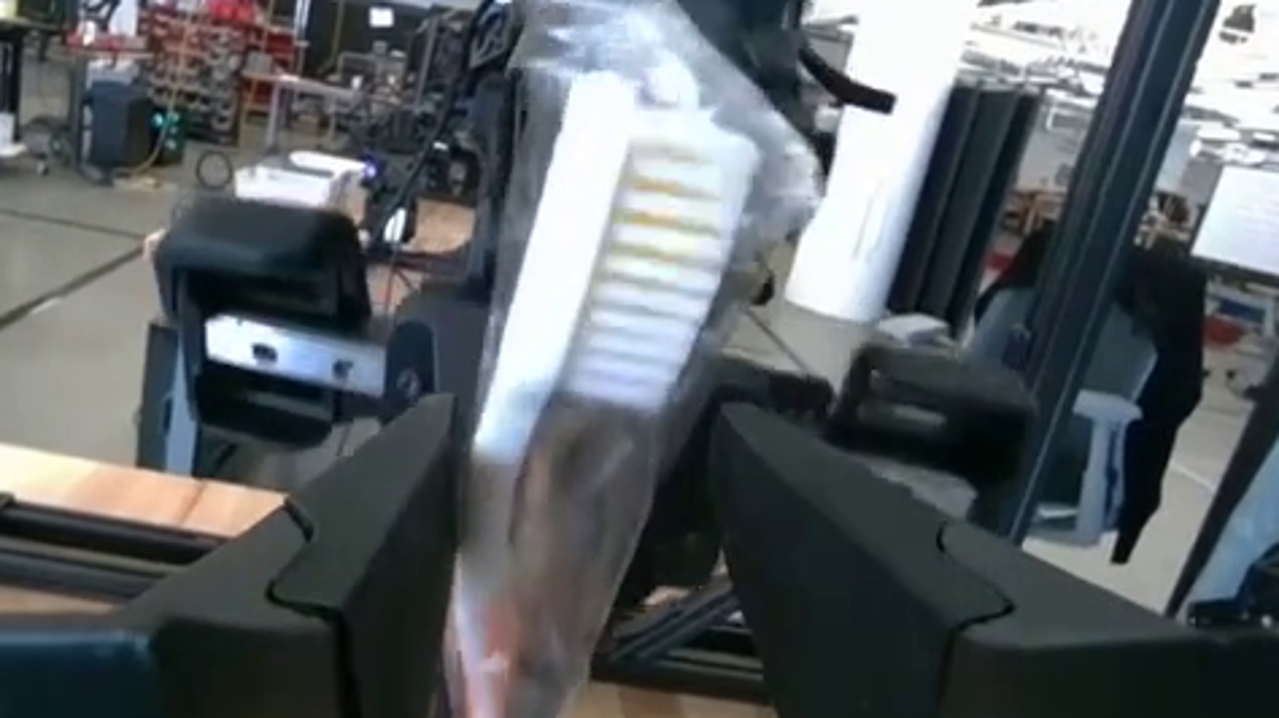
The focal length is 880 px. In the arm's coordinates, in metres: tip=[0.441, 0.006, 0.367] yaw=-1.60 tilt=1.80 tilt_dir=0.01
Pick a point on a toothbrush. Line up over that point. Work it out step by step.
Toothbrush: pixel (651, 174)
Where the gripper would land: (538, 714)
Error right in the image ≈ -0.002 m
Error up in the image ≈ -0.019 m (measured in the arm's xy plane; from this camera angle, the point appears above the landing spot)
Image right, in the arm's axes = (cos(yaw), sin(yaw)) = (cos(-1.60), sin(-1.60)) = (-0.029, -1.000)
Image up, in the arm's axes = (-sin(yaw), cos(yaw)) = (1.000, -0.029)
Move = error right × image right + error up × image up = -0.002 × (-0.029, -1.000) + (-0.019) × (1.000, -0.029) = (-0.019, 0.003) m
Goal = tip + move = (0.441, 0.006) + (-0.019, 0.003) = (0.422, 0.009) m
Distance to move = √((-0.019)² + 0.003²) = 0.019 m
Lined up before the move (within 0.02 m)? 0.019 < 0.02, so yes
